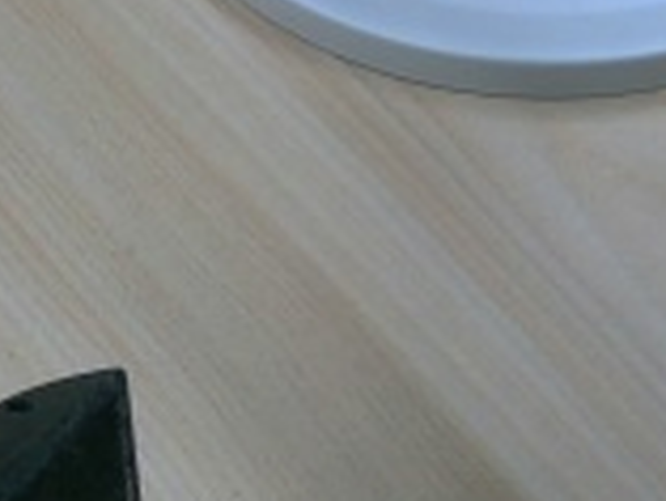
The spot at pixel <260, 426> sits 0.18 m from the camera.
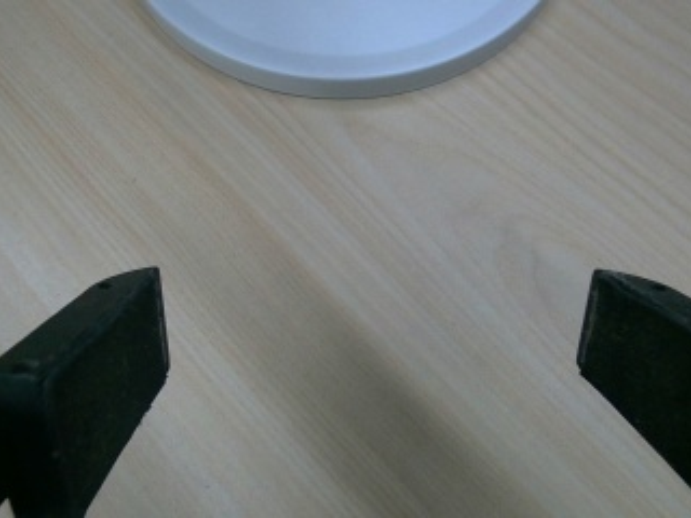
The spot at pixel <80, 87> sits 0.19 m from the camera.
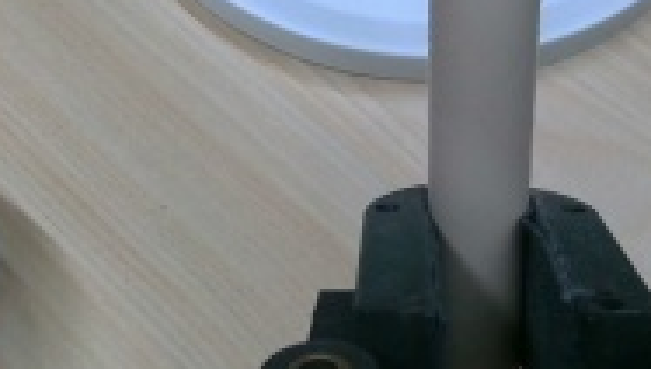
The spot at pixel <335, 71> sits 0.23 m from the camera.
